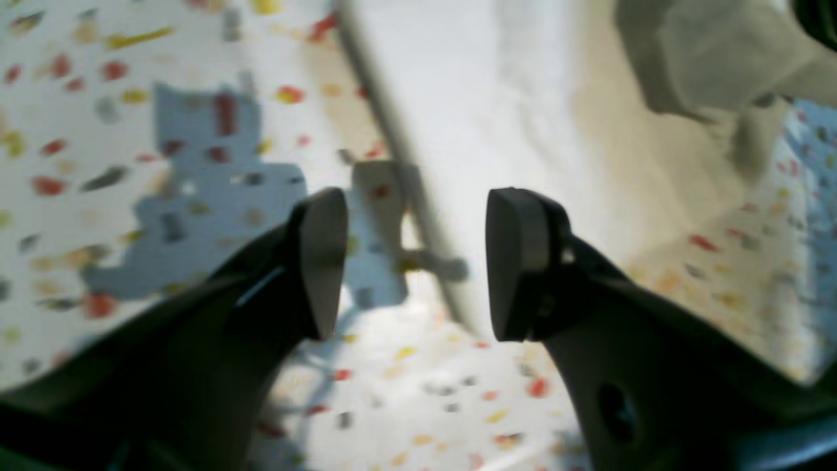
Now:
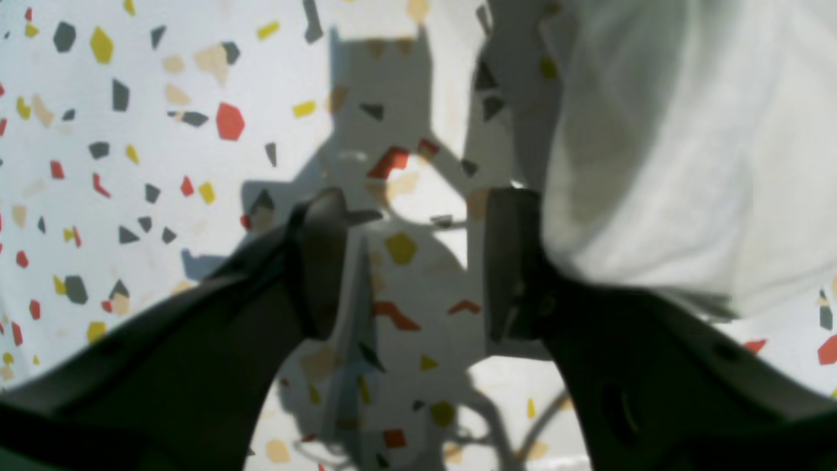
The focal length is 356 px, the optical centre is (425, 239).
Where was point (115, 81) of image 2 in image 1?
out of view
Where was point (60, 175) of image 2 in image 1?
out of view
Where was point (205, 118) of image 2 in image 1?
[69, 303]
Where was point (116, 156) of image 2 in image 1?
out of view
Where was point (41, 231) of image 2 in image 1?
out of view
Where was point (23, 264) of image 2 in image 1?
out of view
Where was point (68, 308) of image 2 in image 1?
out of view
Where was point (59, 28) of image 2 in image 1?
out of view
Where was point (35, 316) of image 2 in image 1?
out of view
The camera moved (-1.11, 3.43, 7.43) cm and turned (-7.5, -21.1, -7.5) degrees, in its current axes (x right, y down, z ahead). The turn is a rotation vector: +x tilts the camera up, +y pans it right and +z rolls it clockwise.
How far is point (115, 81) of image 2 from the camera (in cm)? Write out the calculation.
Same point in image 1: out of view, so can't triangulate
Estimated depth ≈ 14.0 cm
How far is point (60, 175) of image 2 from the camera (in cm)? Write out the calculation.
Same point in image 1: out of view, so can't triangulate
Estimated depth ≈ 15.3 cm
